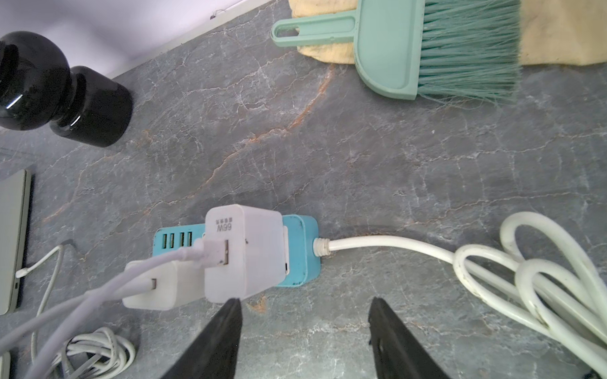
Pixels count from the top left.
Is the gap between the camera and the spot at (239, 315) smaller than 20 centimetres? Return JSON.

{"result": true}

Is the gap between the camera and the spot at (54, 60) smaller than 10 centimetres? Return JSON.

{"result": false}

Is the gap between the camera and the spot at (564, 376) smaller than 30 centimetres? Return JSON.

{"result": true}

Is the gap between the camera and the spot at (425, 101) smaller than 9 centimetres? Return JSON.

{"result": false}

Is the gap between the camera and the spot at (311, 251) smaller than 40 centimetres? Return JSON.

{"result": true}

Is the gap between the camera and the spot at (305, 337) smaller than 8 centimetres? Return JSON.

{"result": false}

